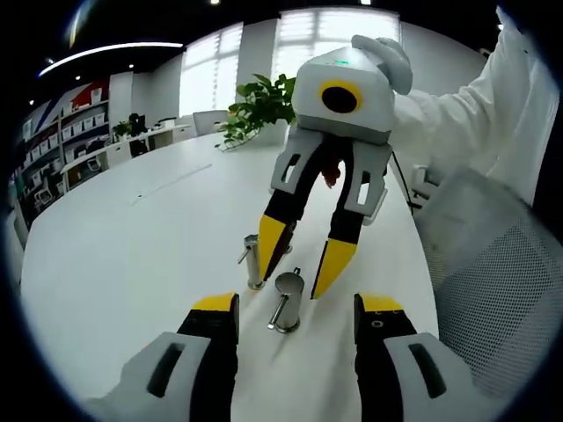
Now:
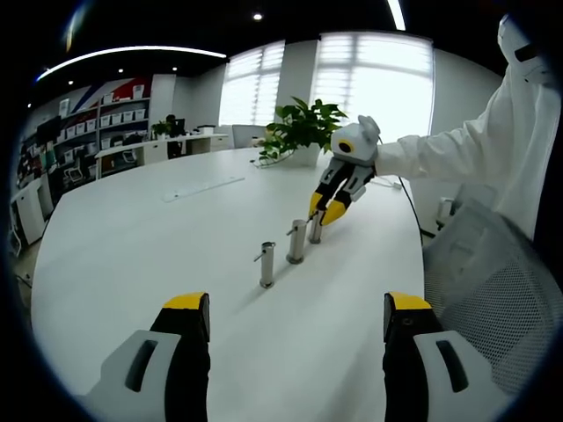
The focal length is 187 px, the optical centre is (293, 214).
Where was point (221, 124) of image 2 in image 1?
[181, 115]
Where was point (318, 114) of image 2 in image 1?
[283, 90]
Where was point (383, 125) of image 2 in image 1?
hidden
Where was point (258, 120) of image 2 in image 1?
[219, 105]
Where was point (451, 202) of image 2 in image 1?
[425, 169]
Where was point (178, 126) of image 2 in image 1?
[138, 123]
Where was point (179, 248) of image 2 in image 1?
[150, 257]
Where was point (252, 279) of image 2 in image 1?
[238, 280]
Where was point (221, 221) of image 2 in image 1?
[192, 217]
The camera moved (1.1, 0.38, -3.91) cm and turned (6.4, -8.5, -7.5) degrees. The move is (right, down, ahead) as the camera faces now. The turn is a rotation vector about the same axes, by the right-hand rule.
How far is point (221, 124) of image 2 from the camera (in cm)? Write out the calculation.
Match in image 1: (181, 115)
Lens distortion: too large to triangulate
Depth: about 361.7 cm
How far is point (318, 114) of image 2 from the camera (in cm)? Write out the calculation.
Match in image 1: (283, 90)
Lens distortion: too large to triangulate
Depth: about 84.3 cm
